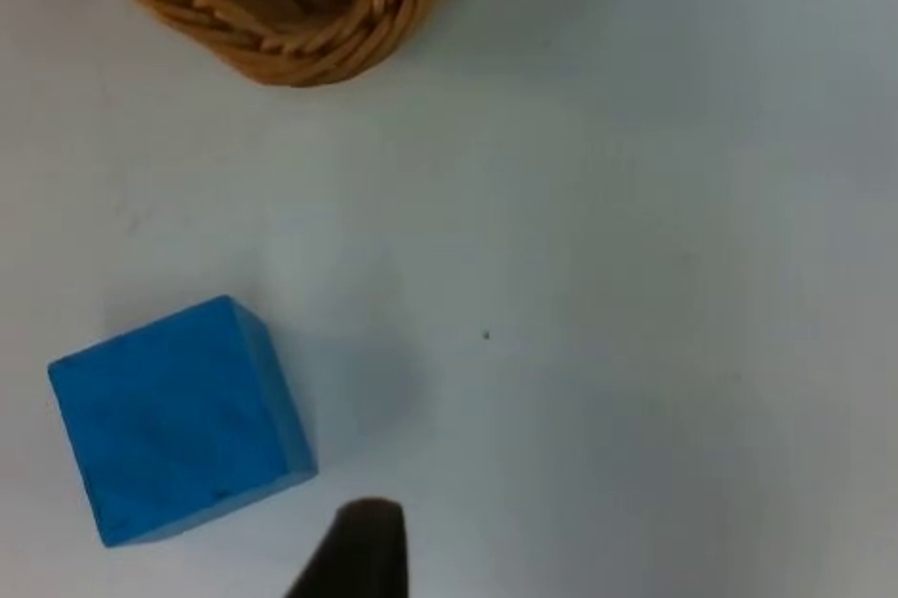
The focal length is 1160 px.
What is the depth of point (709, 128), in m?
0.36
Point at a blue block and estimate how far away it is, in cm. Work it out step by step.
Pixel: (180, 415)
Endpoints: (145, 328), (213, 514)
Size in the image = √((213 − 145)² + (514 − 328)²) = 198 px
Actual size ≈ 5.1 cm
Depth = focal length × actual size / size in the image = 1160 × 5.1 / 198 = 29.9 cm
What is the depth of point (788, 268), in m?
0.35
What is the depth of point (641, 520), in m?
0.34
